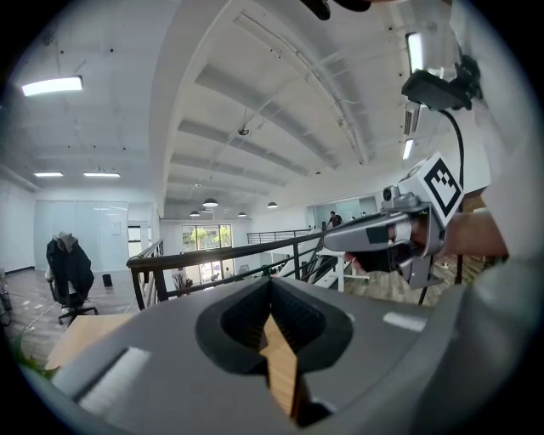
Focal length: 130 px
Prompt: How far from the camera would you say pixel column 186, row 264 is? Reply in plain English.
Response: The camera is separated from pixel column 186, row 264 by 0.69 metres.

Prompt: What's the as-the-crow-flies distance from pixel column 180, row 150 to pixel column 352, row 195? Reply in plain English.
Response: The distance from pixel column 180, row 150 to pixel column 352, row 195 is 5.90 metres.

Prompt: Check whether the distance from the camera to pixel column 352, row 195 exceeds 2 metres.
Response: yes

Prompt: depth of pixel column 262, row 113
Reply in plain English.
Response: Pixel column 262, row 113 sits 2.06 metres from the camera.

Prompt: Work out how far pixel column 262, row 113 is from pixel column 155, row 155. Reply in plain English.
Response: The distance of pixel column 262, row 113 from pixel column 155, row 155 is about 1.96 metres.

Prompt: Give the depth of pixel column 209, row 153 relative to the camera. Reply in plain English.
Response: From the viewpoint of this photo, pixel column 209, row 153 is 3.44 metres away.

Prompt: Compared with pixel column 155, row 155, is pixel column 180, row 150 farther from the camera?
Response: yes

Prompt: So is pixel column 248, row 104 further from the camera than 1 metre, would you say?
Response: yes

